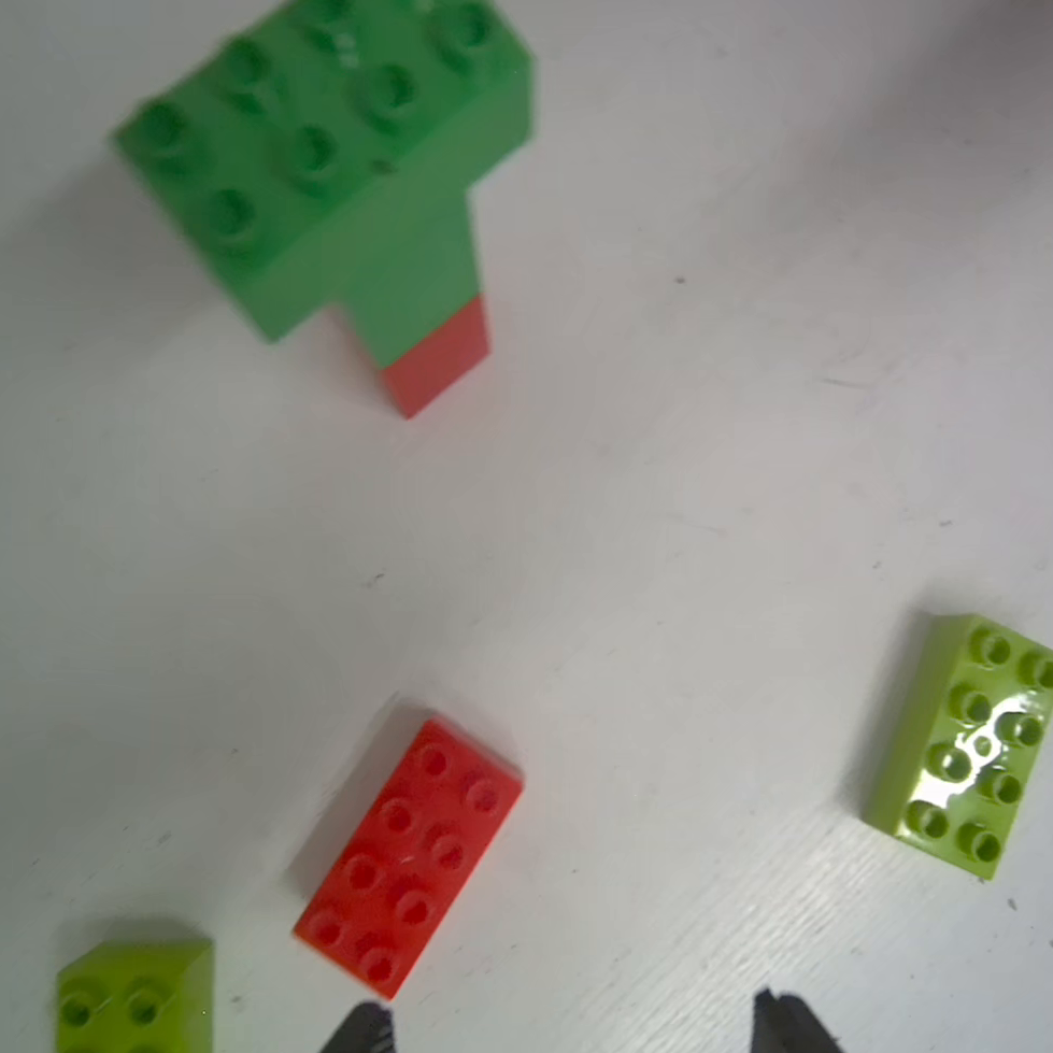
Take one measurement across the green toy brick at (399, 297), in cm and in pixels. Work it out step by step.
Real span ≈ 3.1 cm
Edge pixels: (356, 333), (471, 239)
Apparent span = sqrt((471 - 356)^2 + (333 - 239)^2) = 149 px
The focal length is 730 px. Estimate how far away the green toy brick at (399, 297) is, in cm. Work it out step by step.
Depth = focal length * real span / apparent span = 730 * 3.1 / 149 = 15.2 cm
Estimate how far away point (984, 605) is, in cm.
22.6
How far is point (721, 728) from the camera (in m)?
0.218
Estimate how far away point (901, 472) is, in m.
0.225
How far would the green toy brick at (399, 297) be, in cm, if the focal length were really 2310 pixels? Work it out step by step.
Depth = focal length * real span / apparent span = 2310 * 3.1 / 149 = 48.1 cm
